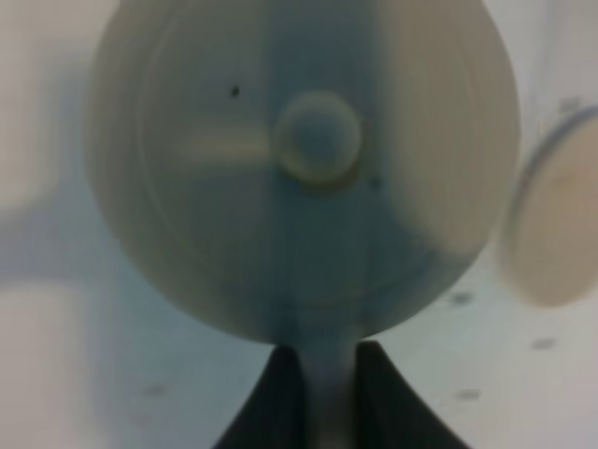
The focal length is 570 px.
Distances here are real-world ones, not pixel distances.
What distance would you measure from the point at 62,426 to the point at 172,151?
125 mm

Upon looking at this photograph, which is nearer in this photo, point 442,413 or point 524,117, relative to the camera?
point 524,117

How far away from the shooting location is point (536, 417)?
1.373ft

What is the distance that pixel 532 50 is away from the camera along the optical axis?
0.259 m

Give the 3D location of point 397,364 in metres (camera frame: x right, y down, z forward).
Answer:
(0.051, 0.072, 0.299)

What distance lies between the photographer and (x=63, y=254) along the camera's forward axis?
18.5 centimetres

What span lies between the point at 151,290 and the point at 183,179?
7.3 cm

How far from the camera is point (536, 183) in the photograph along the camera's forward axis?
0.944 ft

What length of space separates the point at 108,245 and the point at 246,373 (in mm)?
92

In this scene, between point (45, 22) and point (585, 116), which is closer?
point (45, 22)

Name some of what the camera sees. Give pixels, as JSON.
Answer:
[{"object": "round-bellied light tan ceramic teapot", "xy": [308, 178]}, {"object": "small round knob", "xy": [320, 137]}]

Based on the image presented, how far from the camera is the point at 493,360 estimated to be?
1.133 feet

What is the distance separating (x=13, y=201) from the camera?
0.171 meters

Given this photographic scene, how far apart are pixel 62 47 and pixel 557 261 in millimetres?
274

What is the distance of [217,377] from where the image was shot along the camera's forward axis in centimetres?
24.4

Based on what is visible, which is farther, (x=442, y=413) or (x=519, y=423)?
(x=519, y=423)

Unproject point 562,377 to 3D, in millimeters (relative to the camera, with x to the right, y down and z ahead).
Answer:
(187, 109, 412)

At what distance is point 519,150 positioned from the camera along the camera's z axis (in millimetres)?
277
